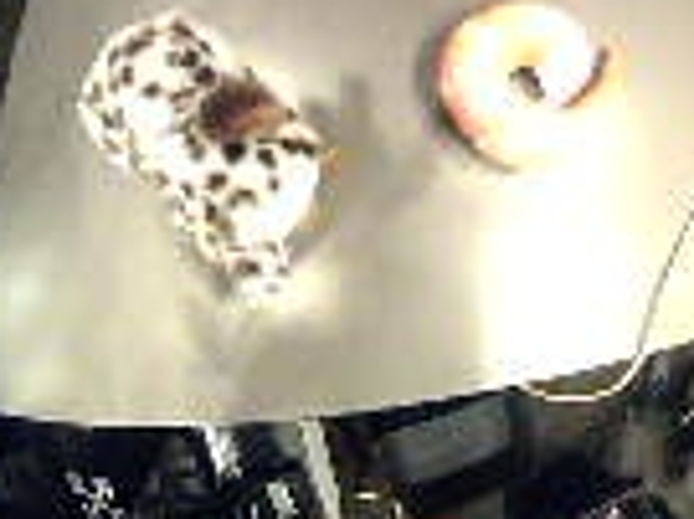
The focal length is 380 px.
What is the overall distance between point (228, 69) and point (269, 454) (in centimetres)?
64.8

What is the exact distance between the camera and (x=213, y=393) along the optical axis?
29.4cm

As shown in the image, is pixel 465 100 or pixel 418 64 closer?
pixel 465 100

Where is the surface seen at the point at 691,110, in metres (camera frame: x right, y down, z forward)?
(0.317, -0.157, 0.254)

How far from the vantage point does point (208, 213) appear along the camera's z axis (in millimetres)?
206

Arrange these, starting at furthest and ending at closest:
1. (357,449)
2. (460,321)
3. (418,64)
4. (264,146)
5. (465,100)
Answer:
1. (357,449)
2. (460,321)
3. (418,64)
4. (465,100)
5. (264,146)

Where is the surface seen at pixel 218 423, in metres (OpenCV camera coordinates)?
(-0.106, 0.119, 0.299)

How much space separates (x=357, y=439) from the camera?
3.252 feet

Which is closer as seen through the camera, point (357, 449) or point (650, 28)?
point (650, 28)

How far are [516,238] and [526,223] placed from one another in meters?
0.015

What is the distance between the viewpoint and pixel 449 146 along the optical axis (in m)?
0.267

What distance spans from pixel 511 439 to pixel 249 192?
109.0cm

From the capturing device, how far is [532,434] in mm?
897

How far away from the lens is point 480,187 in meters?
0.271

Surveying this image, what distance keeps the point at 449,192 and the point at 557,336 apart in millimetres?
154

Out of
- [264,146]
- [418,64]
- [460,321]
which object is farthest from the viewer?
[460,321]

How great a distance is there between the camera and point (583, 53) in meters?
0.221

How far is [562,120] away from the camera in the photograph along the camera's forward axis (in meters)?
0.230

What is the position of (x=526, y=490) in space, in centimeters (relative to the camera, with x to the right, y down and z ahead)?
(48.0, 73.7, 100.3)

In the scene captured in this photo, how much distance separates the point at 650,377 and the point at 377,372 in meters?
1.202

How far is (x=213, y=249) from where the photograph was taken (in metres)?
0.220

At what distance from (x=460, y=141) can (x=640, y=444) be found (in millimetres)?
1388

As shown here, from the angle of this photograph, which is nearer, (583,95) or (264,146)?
(264,146)
